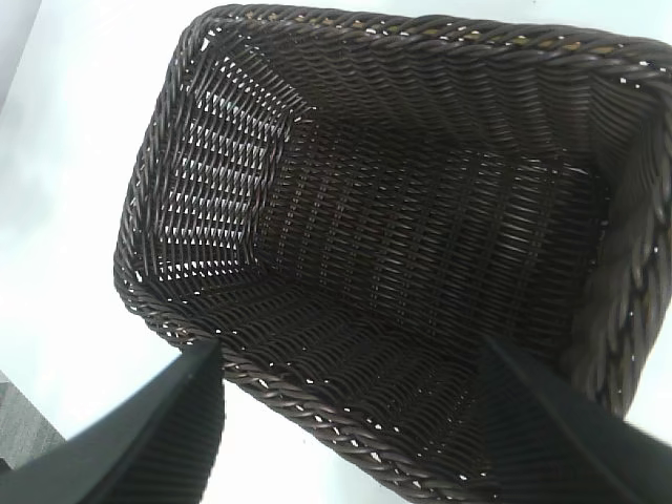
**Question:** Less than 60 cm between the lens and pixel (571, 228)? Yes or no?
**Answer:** Yes.

